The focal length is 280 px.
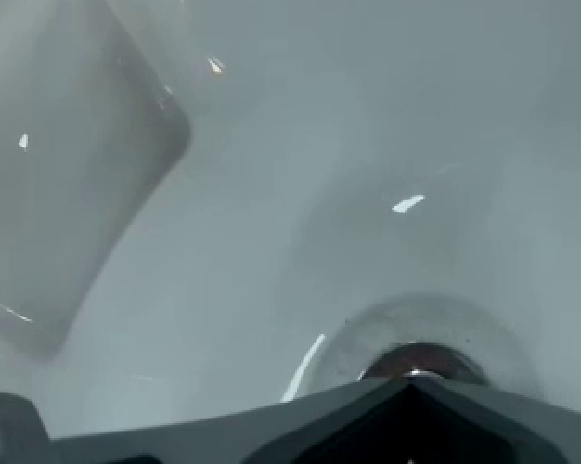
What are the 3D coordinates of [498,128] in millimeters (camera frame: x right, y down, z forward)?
(225, -125, 250)

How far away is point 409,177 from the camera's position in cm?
29.1

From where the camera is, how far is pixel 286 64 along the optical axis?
1.273 feet

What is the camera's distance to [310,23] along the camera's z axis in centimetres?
37.7

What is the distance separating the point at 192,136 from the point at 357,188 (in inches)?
10.78

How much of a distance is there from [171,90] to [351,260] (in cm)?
41.2

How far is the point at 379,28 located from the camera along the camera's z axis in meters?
0.331

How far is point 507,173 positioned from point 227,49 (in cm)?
45.5

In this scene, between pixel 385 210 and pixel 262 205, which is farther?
pixel 262 205

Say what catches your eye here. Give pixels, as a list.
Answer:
- stopper [414, 360]

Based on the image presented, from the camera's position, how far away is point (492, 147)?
0.251 meters

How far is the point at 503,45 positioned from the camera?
0.255 m

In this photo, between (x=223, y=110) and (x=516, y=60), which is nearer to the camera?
(x=516, y=60)

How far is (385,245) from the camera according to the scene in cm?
29.2

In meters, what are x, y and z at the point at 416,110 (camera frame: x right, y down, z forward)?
(0.139, -0.149, 0.298)

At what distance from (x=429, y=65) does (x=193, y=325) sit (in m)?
0.447

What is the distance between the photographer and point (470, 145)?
263 millimetres
